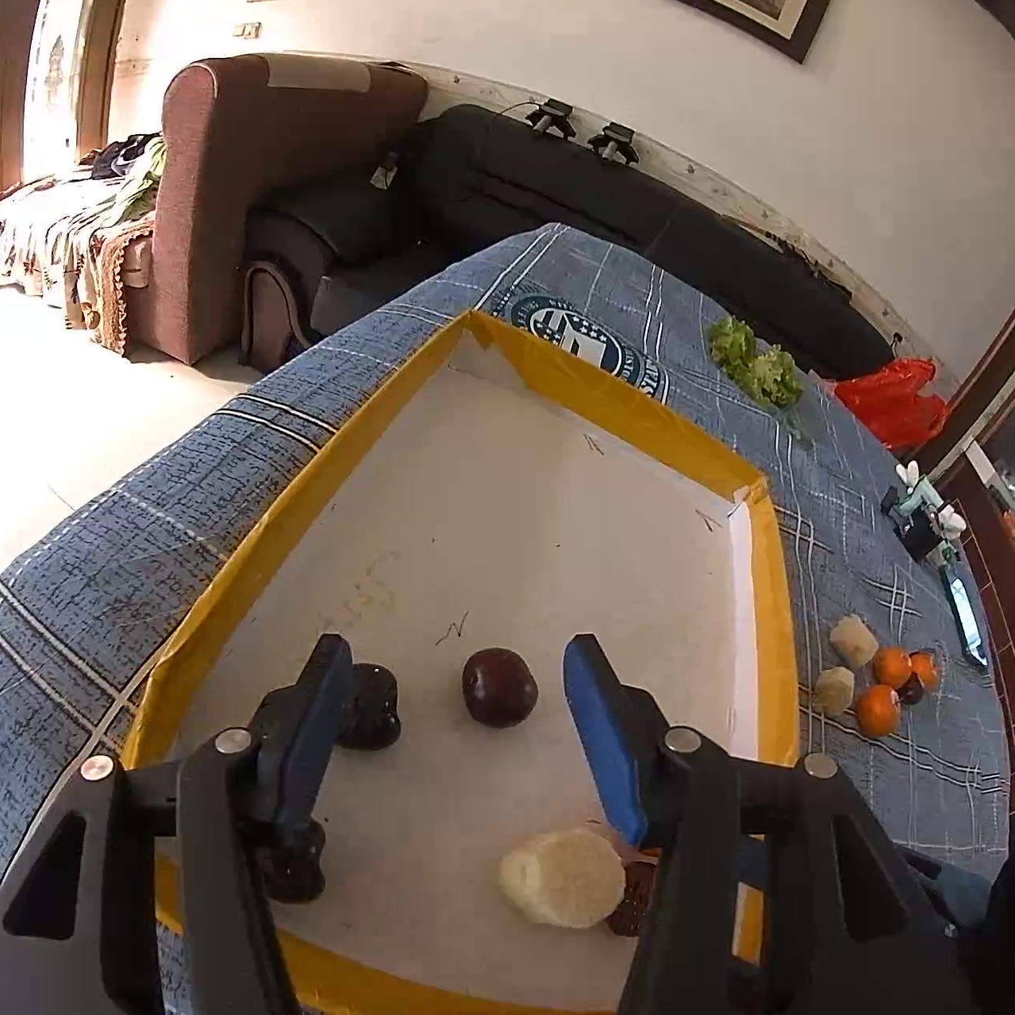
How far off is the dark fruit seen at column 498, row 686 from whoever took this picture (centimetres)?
16.3cm
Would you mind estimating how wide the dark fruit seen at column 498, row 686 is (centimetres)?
2.5cm
